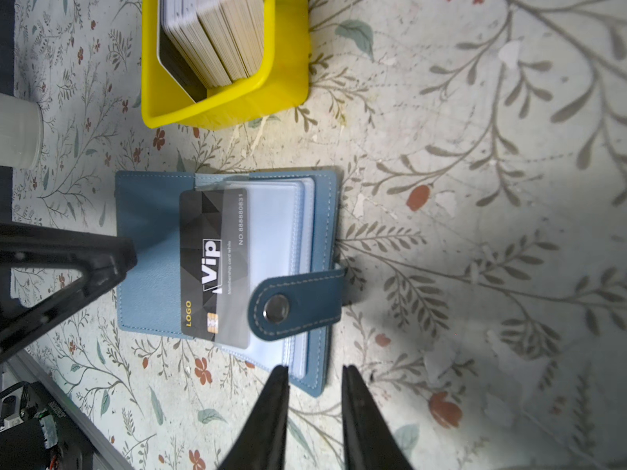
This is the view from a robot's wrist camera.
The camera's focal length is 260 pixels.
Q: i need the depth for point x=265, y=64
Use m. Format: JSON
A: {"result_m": 0.100}
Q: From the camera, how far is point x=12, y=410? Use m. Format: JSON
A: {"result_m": 0.395}
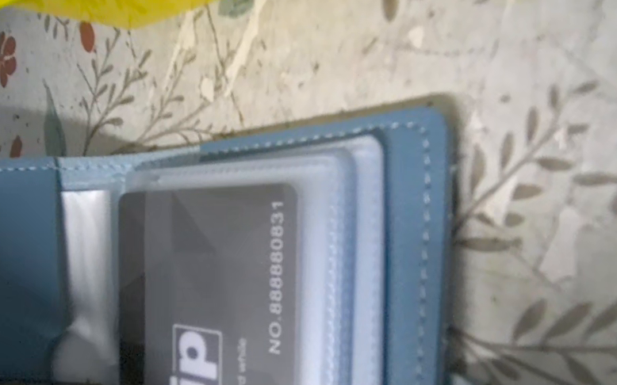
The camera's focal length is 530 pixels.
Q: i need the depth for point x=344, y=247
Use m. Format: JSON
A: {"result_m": 0.084}
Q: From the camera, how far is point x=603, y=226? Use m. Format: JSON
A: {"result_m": 0.079}
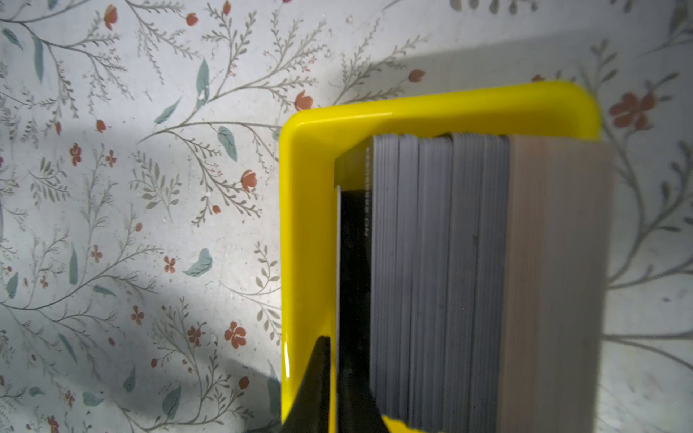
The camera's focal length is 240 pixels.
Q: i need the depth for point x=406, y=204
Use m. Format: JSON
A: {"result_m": 0.073}
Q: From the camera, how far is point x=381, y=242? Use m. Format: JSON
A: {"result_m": 0.077}
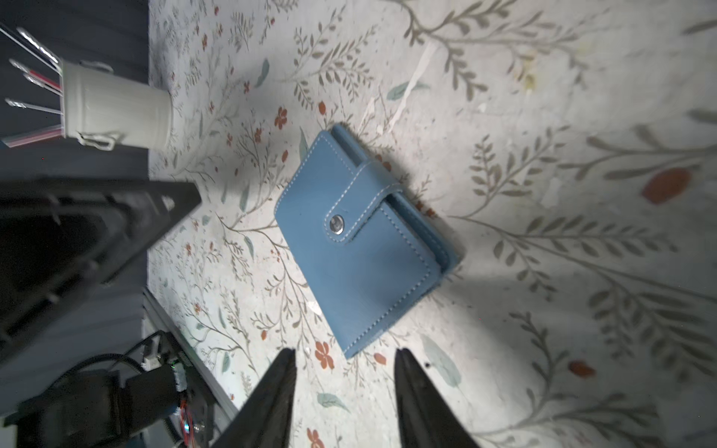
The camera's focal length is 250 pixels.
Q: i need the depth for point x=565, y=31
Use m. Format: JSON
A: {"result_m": 0.087}
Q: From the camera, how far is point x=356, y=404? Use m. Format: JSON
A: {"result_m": 0.152}
